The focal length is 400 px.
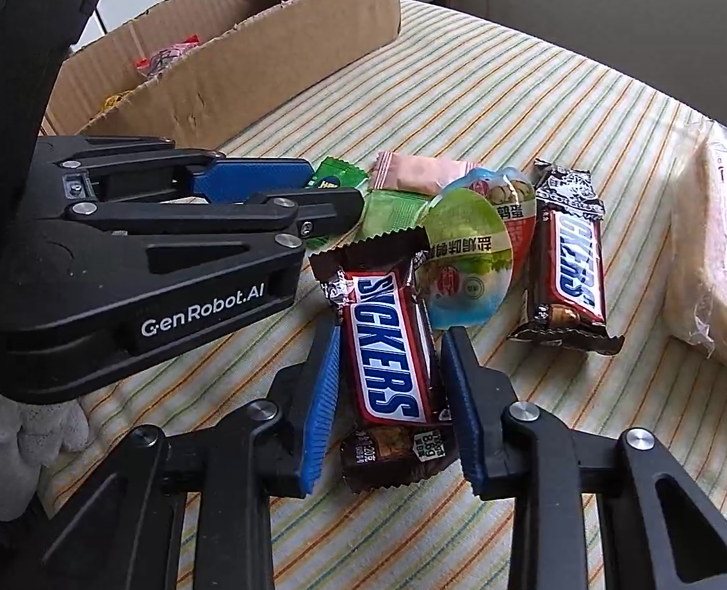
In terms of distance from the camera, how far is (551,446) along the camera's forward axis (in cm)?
6.7

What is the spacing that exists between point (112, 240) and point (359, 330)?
0.07 metres

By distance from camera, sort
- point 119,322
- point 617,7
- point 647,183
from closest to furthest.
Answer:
point 119,322 < point 647,183 < point 617,7

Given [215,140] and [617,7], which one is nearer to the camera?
[215,140]

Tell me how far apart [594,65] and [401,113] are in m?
0.15

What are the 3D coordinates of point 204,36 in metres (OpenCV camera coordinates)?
(-0.146, -0.221, 0.274)

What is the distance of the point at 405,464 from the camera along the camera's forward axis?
102 mm

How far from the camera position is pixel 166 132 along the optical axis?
0.16m

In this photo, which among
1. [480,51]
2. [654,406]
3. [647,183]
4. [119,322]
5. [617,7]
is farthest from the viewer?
[617,7]

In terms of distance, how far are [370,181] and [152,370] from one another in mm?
125

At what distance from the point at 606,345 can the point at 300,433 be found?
3.82 inches

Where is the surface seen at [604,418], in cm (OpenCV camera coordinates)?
(7.9, 4.5, 11.1)

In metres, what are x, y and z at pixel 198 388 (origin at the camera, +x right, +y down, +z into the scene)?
(-0.060, 0.036, 0.134)

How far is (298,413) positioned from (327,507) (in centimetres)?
4.9

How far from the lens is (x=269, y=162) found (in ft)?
0.51

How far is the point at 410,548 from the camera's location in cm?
10.1

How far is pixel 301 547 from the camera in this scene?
10.4 cm

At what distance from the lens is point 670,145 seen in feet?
0.53

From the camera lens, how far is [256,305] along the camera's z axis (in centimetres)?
9.5

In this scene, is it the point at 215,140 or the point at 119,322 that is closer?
the point at 119,322

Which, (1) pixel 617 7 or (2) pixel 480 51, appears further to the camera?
(1) pixel 617 7

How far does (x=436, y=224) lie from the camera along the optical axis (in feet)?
0.44

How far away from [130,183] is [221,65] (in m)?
0.08
